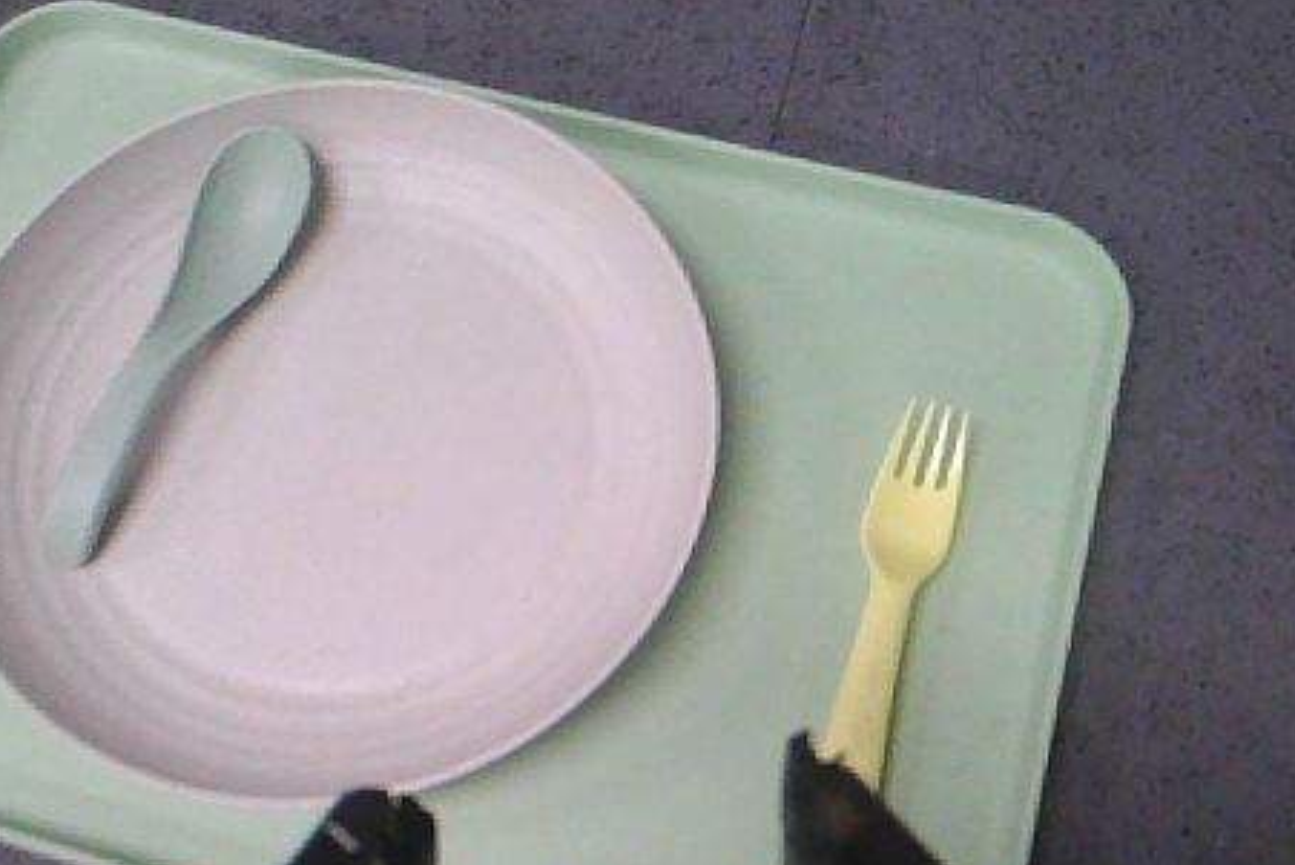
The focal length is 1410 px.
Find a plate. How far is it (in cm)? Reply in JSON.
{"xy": [414, 512], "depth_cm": 41.6}
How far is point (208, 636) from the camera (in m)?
0.405
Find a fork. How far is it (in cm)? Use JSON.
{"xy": [911, 512], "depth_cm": 40.7}
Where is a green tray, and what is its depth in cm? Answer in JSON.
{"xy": [613, 852], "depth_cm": 38.2}
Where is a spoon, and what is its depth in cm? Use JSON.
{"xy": [254, 196], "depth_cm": 43.7}
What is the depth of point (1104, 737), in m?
0.387
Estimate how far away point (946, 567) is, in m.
0.405
